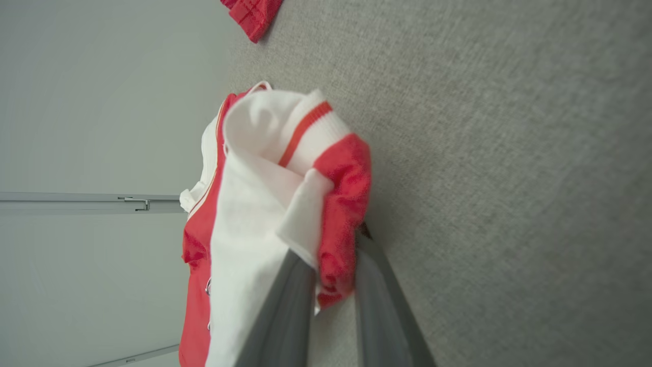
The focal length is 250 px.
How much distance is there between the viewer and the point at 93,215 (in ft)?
2.136

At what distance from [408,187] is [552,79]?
52 mm

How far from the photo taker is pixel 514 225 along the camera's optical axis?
0.073 m

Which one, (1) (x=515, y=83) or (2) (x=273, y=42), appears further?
(2) (x=273, y=42)

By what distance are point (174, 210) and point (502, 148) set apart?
87.1 centimetres

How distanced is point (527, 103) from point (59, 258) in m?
1.018

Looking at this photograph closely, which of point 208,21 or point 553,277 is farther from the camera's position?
point 208,21

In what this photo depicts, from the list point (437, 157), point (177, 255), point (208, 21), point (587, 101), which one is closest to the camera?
point (587, 101)

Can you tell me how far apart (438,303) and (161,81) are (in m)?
0.667

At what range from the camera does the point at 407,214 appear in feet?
0.316

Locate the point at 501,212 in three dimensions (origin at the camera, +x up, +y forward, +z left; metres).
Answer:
(-0.009, 0.075, -0.054)

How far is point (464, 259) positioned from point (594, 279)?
0.104 feet

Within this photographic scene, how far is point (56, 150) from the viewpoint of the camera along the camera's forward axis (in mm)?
529

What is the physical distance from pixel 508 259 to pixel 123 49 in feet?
2.222

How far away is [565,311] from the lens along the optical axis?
2.57 inches

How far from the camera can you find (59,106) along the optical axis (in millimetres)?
487

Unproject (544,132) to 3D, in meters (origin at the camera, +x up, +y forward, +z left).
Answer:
(0.013, 0.067, -0.060)

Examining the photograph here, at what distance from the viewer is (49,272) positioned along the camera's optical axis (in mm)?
666

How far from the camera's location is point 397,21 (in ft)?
0.320

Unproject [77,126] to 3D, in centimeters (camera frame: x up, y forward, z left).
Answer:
(12.1, 52.2, 53.6)

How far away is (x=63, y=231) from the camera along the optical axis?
63.2 centimetres

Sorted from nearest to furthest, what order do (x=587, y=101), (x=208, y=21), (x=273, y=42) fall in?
(x=587, y=101) < (x=273, y=42) < (x=208, y=21)

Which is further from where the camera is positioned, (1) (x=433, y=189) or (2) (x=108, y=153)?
(2) (x=108, y=153)
